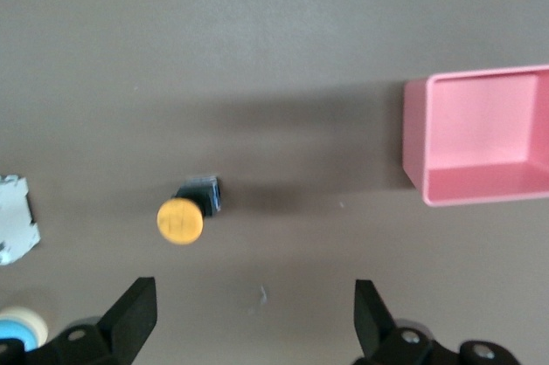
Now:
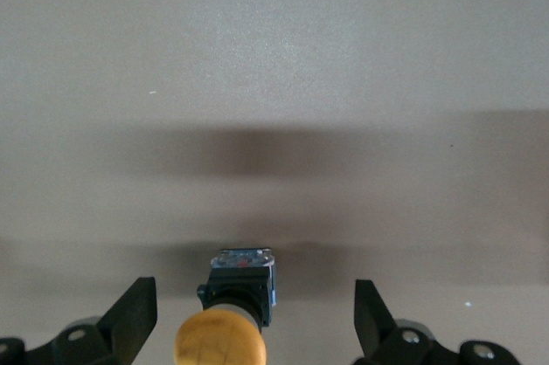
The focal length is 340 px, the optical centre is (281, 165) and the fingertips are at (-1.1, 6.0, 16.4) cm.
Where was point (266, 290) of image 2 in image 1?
[208, 196]
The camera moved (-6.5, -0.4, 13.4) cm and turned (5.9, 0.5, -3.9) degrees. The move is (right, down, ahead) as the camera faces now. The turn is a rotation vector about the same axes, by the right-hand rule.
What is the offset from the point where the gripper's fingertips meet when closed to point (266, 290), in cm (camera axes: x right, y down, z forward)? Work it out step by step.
Same point in image 1: (208, 196)
Lens distortion: small
With the camera's turn undone = (208, 196) rotated by (-5.9, -0.5, 3.9) degrees = (201, 227)
Parallax in x = 201 - 266 = -65 px
Pixels from centre = 201 - 281 = -80 px
Depth = (focal length × move right - pixels from centre × move ahead) / parallax = (340 × (-6.5) - (-80) × 13.4) / (-65) = (-2210 - (-1072)) / (-65) = -1138 / (-65) = 17.5 cm
Right of the camera = (x - centre x) × depth / focal length = (266 - 281) × 17.5 / 340 = -0.8 cm
Down from the camera = (y - centre y) × depth / focal length = (290 - 165) × 17.5 / 340 = 6.4 cm
Offset = (right, down, depth) - fingertips = (-0.8, 6.4, 17.5) - (-1.1, 6.0, 16.4) = (0.3, 0.4, 1.1) cm
Between the fingers? maybe
